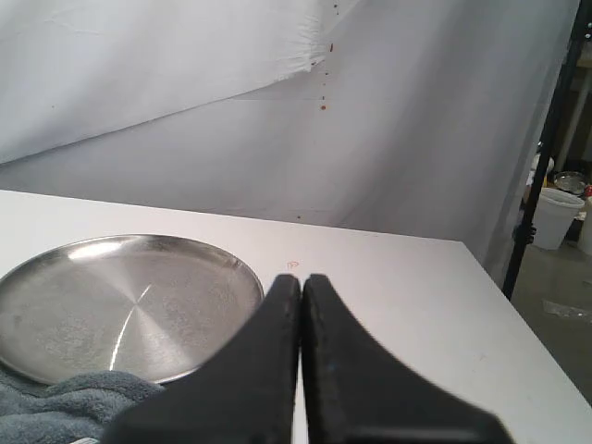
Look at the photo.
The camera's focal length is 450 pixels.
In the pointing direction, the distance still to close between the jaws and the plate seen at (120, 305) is 0.305 m.
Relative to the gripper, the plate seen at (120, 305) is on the left.
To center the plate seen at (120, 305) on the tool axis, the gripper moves 0.176 m to the left and 0.188 m down.
